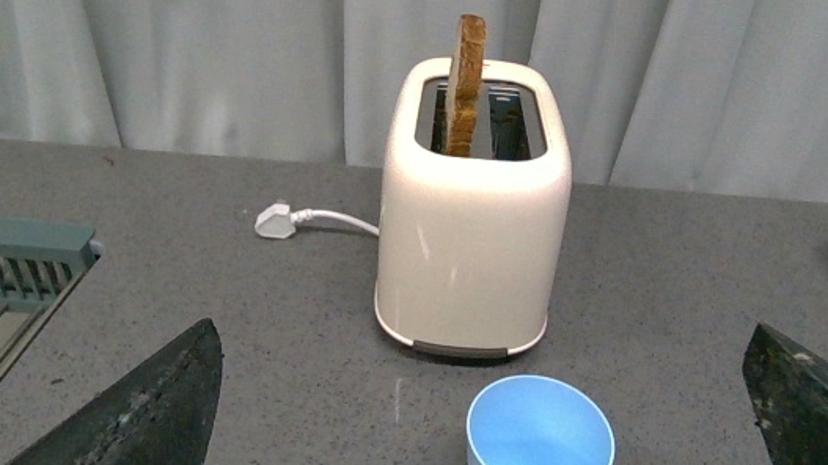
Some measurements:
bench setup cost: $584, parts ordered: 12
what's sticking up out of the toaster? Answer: A slice of bread is standing in one of the toaster's slots.
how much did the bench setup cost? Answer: $584
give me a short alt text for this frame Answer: A cream toaster holding a slice of bread, with a light blue round container in front and a pale curtain behind.
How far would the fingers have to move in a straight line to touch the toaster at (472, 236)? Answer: 30.7 cm
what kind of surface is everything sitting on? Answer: Everything is on a grey, speckled surface.
